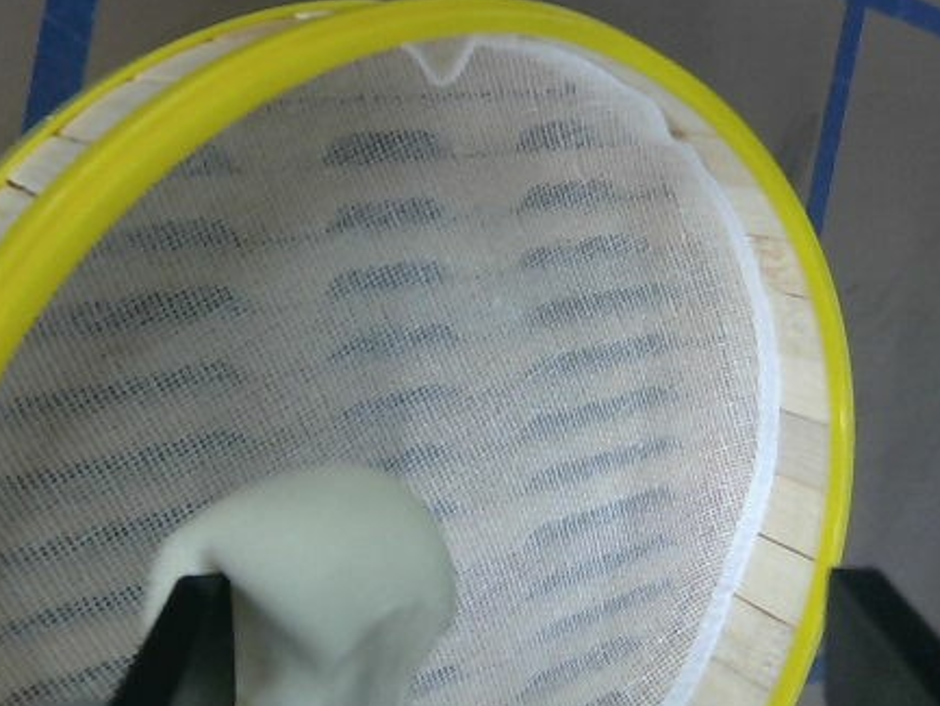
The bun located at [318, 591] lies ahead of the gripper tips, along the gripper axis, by 0.3 inches.
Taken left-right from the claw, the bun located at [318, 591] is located 1.3 inches to the left.
